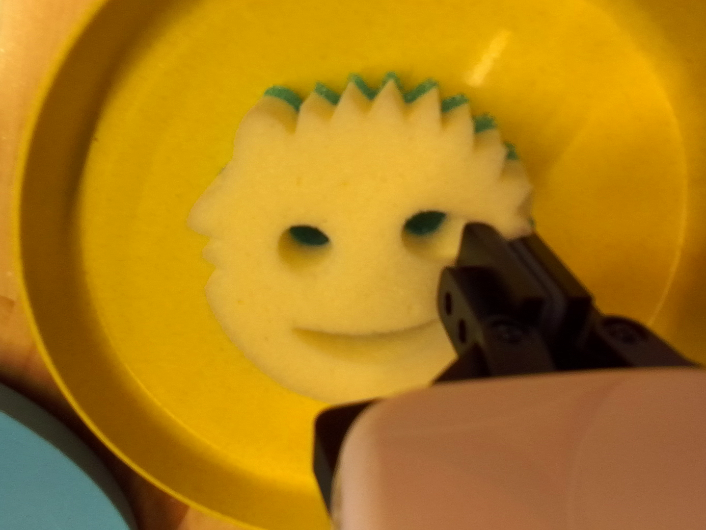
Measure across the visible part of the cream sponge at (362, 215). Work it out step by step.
Real size ≈ 10.0 cm
Edge pixels: (265, 374), (440, 90)
Apparent size = √((440 - 265)² + (374 - 90)²) = 334 px
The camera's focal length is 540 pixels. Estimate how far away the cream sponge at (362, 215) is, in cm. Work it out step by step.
Depth = focal length · real size / apparent size = 540 · 10.0 / 334 = 16.2 cm
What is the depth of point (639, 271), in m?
0.20
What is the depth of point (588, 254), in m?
0.20
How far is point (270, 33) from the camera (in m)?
0.17
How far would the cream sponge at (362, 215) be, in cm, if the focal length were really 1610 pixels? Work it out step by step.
Depth = focal length · real size / apparent size = 1610 · 10.0 / 334 = 48.2 cm
